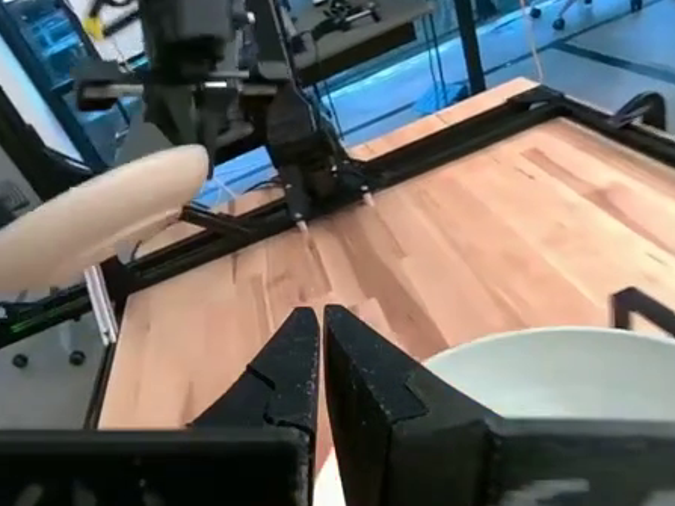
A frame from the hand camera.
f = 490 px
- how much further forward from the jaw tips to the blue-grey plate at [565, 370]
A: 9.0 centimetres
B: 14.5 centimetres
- A: 9.0 centimetres
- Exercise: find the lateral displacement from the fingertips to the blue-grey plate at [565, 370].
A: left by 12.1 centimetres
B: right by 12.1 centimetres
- B: right by 12.1 centimetres
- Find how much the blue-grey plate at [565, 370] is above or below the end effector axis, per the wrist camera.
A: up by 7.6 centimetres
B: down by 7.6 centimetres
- B: down by 7.6 centimetres
